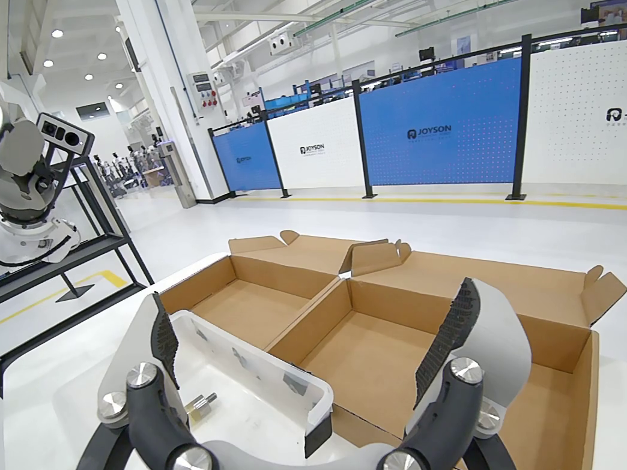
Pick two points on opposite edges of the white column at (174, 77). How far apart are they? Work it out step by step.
Real span ≈ 86.7 cm
Opposite edges: (146, 86), (209, 66)
Span in the image = √((209 − 146)² + (86 − 66)²) = 66 px
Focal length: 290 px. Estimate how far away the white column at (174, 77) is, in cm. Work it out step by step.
Distance from the camera = focal length × real span / span in the image = 290 × 86.7 / 66 = 381.0 cm
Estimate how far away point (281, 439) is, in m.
0.337
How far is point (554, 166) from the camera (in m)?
2.187
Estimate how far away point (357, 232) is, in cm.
248.4
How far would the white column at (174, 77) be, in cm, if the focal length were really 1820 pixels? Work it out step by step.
Distance from the camera = focal length × real span / span in the image = 1820 × 86.7 / 66 = 2390.8 cm
